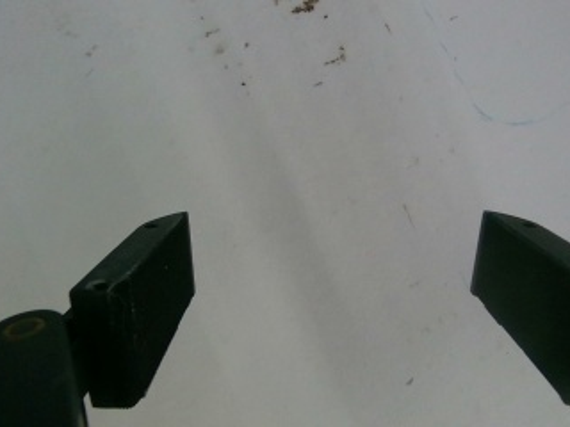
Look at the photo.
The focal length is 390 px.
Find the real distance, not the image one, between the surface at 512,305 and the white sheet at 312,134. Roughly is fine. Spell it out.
One hundred forty-eight millimetres
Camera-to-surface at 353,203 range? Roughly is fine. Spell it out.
Two hundred seventeen millimetres
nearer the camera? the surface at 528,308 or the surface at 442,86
The surface at 528,308
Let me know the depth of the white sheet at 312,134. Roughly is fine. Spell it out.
Two hundred fifteen millimetres
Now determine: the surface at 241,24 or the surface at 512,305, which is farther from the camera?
The surface at 241,24
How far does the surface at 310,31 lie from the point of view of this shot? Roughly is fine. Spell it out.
Two hundred fourteen millimetres
